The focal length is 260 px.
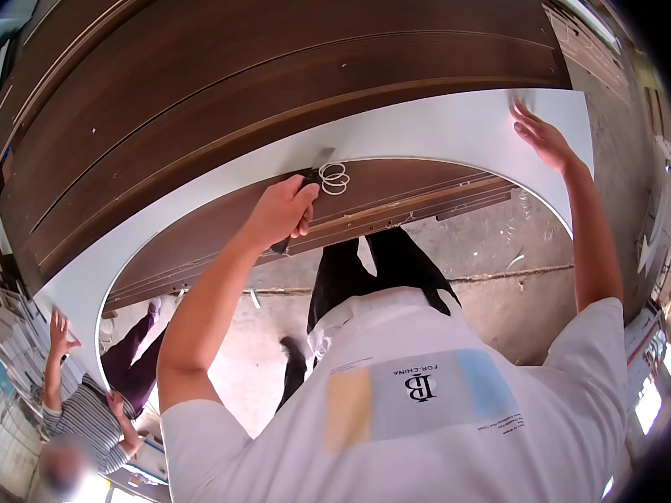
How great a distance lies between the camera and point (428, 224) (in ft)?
4.83

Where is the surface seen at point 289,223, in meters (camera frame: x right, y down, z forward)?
(-0.067, -0.041, 0.372)

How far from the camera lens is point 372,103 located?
0.38m

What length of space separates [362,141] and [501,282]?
1.88 m

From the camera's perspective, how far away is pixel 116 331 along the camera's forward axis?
1554 millimetres

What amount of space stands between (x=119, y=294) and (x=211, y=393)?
17.94 inches

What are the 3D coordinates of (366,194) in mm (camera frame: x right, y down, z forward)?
(58, -103, 460)

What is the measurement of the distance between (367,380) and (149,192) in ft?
1.64

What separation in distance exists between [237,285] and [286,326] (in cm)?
134.9

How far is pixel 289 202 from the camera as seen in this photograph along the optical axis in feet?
1.20

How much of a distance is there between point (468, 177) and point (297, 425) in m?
0.53

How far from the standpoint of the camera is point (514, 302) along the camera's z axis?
178.2cm

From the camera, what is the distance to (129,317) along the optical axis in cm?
143.0

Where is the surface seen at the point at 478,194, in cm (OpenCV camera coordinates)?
(34.7, -13.6, 54.3)

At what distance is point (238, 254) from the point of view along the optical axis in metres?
0.35

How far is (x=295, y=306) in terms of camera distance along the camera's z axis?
1534mm

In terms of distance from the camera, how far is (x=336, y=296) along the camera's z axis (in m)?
0.63

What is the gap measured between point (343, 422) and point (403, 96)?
473 mm
